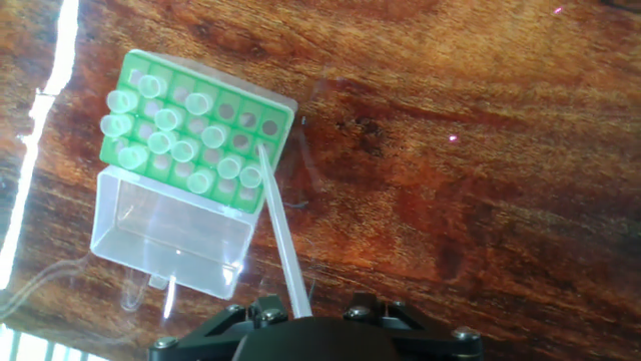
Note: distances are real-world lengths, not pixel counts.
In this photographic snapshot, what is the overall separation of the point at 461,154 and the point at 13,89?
464 mm

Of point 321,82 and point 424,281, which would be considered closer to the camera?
point 321,82

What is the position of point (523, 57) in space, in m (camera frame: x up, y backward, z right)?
(0.117, -0.448, 0.197)

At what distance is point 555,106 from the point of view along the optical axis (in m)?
0.459

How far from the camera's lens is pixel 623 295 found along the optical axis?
0.504 m

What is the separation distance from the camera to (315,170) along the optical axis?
47.7 centimetres

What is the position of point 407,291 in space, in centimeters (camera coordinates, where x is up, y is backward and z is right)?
(-12.8, -50.7, 9.4)

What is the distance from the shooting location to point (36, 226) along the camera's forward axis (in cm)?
49.6

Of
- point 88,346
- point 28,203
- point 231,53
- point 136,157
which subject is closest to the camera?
point 136,157

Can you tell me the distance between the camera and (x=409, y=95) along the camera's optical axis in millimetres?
458

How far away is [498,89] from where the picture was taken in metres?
0.456

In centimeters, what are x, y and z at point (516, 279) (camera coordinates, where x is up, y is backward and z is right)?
(-11.3, -50.2, 21.3)

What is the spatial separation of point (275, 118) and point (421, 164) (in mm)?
200

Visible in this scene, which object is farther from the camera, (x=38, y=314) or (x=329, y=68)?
(x=38, y=314)

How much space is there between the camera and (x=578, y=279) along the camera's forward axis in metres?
0.500

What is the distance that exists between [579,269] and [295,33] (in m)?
0.394

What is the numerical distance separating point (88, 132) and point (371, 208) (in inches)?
12.01

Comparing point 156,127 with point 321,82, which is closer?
point 156,127

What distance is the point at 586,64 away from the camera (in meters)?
0.449

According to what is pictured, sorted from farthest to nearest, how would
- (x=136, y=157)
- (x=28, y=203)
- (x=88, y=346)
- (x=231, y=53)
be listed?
(x=88, y=346) > (x=28, y=203) > (x=231, y=53) > (x=136, y=157)

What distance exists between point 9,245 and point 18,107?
15.4 cm

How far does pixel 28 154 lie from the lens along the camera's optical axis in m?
0.478

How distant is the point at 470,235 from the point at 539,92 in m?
0.162
